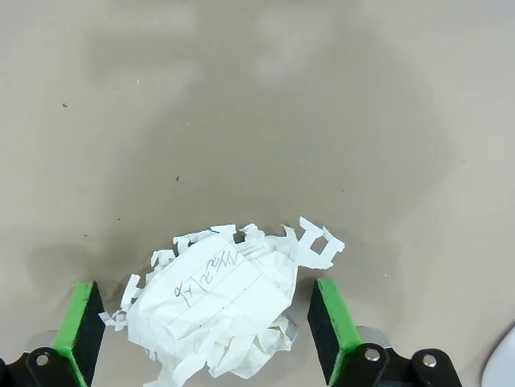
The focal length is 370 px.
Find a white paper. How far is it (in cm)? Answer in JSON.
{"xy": [210, 305], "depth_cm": 11.7}
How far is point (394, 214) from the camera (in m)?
0.132
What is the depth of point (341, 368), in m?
0.102
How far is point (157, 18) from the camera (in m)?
0.100
